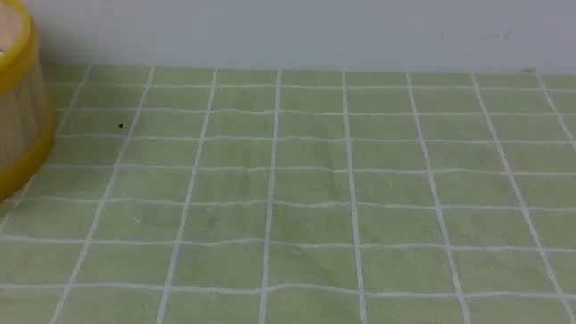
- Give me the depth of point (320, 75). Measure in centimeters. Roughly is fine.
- About 61 cm.
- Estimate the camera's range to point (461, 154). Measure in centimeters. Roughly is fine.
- About 51 cm.
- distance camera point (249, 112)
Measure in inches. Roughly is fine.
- About 22 in.
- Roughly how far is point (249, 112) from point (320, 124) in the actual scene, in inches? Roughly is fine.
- About 2 in.
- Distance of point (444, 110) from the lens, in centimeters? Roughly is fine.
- About 56 cm.
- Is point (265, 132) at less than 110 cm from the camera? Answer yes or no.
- Yes.
